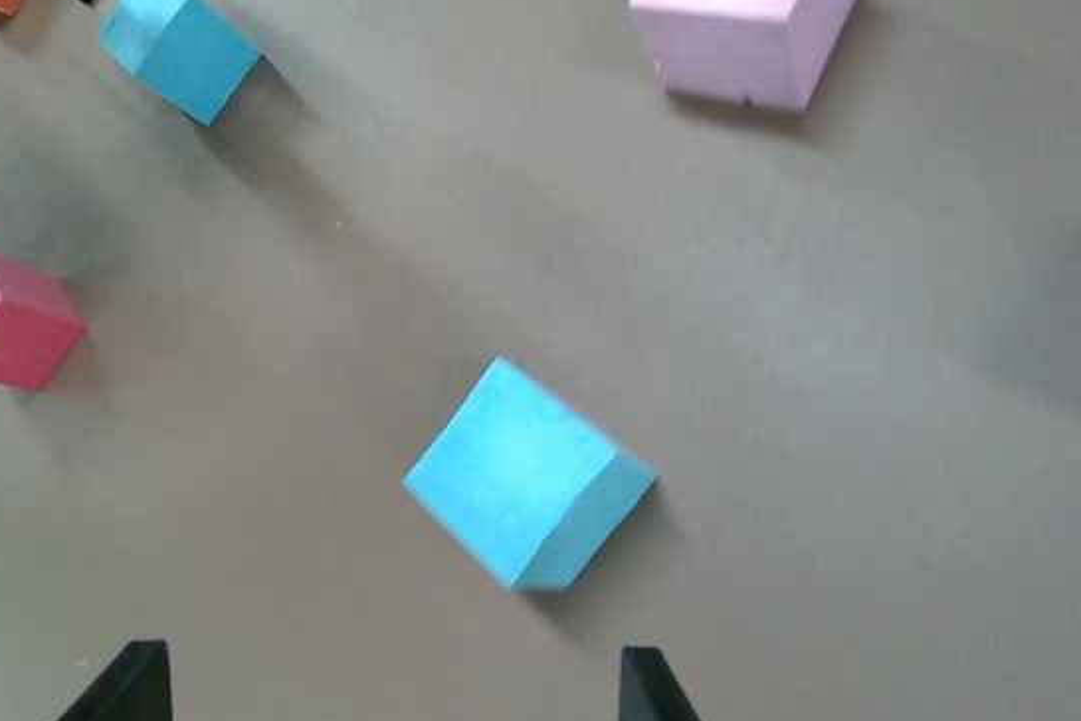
the block physical width: 8 cm
depth of the block: 27 cm
